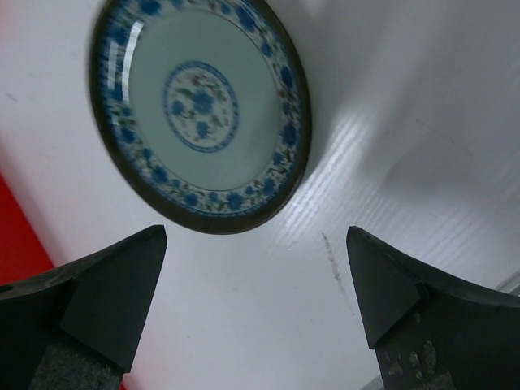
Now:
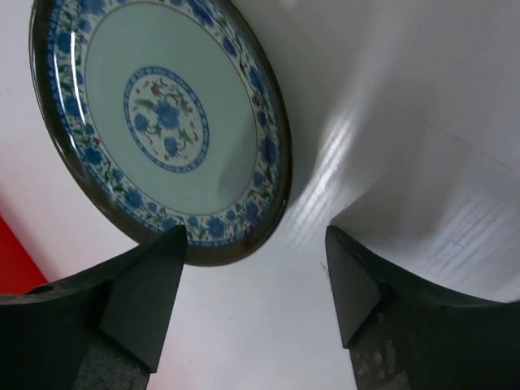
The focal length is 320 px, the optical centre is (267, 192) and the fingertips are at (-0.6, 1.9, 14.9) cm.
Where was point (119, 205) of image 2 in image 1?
[145, 181]
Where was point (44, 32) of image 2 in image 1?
[104, 25]
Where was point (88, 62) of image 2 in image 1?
[138, 54]
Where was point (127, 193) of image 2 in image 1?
[155, 170]
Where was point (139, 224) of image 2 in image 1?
[163, 198]
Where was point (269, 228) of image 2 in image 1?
[284, 199]
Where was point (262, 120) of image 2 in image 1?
[286, 109]
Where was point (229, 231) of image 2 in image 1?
[246, 204]
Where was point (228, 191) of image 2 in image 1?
[249, 169]
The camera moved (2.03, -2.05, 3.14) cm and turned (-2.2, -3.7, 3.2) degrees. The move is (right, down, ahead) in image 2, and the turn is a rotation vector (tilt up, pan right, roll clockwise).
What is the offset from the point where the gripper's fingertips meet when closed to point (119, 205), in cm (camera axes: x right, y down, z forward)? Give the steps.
In image 1: (145, 181)
Lens distortion: small
Without the rotation = (145, 181) rotated by (2.2, 3.7, -3.2) degrees = (167, 175)
Parallax in x = 167 − 119 = 48 px
Pixels from centre = 167 − 267 = -100 px
Depth = (focal length × move right − pixels from centre × move ahead) / parallax = (320 × 2.03 − (-100) × 3.14) / 48 = (649.6 − (-314)) / 48 = 963.6 / 48 = 20.1 cm
Right of the camera = (x − centre x) × depth / focal length = (119 − 267) × 20.1 / 320 = -9.3 cm
Down from the camera = (y − centre y) × depth / focal length = (205 − 192) × 20.1 / 320 = 0.8 cm
Offset = (right, down, depth) − fingertips = (-9.3, 0.8, 20.1) − (-0.6, 1.9, 14.9) = (-8.7, -1.1, 5.2) cm
Would closing now pinch that exact spot? no
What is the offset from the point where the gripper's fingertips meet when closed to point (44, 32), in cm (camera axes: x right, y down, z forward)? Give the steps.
In image 1: (104, 25)
Lens distortion: small
Without the rotation = (104, 25) rotated by (2.2, 3.7, -3.2) degrees = (117, 23)
Parallax in x = 117 − 44 = 73 px
Pixels from centre = 117 − 267 = -150 px
Depth = (focal length × move right − pixels from centre × move ahead) / parallax = (320 × 2.03 − (-150) × 3.14) / 73 = (649.6 − (-471)) / 73 = 1120.6 / 73 = 15.4 cm
Right of the camera ≈ -10.9 cm
Down from the camera ≈ -7.9 cm
Offset = (right, down, depth) − fingertips = (-10.9, -7.9, 15.4) − (-0.6, 1.9, 14.9) = (-10.3, -9.8, 0.5) cm
Would closing now pinch that exact spot? no
